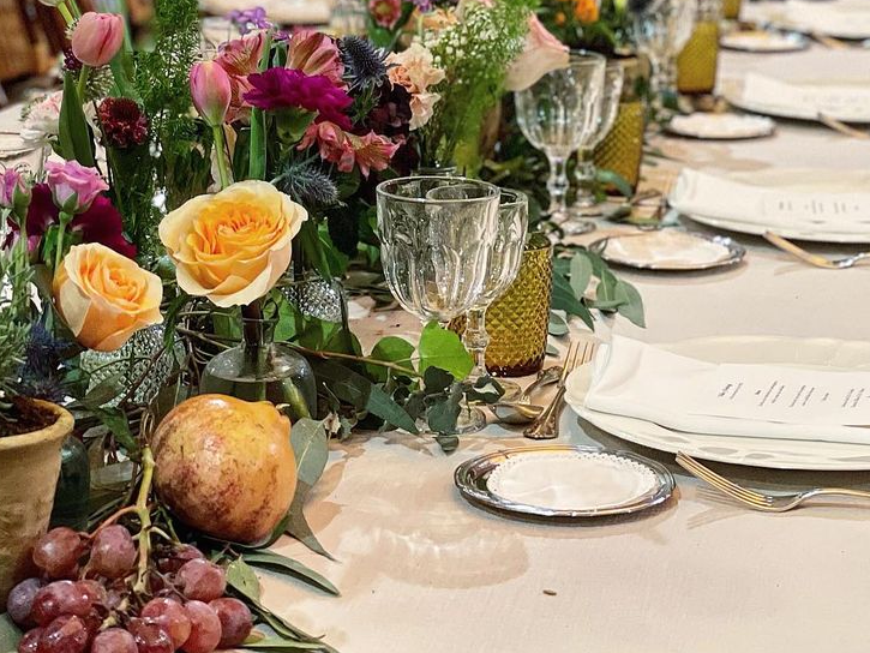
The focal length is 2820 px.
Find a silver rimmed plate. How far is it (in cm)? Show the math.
Pixel: (563, 483)
Opposite edges: (455, 478), (673, 485)
Size in the image = sqrt((673 - 455)^2 + (485 - 478)^2) = 218 px
Actual size: about 14.2 cm
Depth = focal length * actual size / size in the image = 2820 * 14.2 / 218 = 183.7 cm
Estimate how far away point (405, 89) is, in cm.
207.1
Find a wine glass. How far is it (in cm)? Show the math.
Pixel: (436, 243)
Opposite edges: (433, 175), (468, 429)
Size in the image = sqrt((468 - 433)^2 + (429 - 175)^2) = 256 px
Actual size: about 17.1 cm
Depth = focal length * actual size / size in the image = 2820 * 17.1 / 256 = 188.4 cm
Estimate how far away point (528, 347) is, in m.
2.057
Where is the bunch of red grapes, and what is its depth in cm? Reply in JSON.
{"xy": [114, 624], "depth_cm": 152.6}
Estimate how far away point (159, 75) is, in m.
1.917
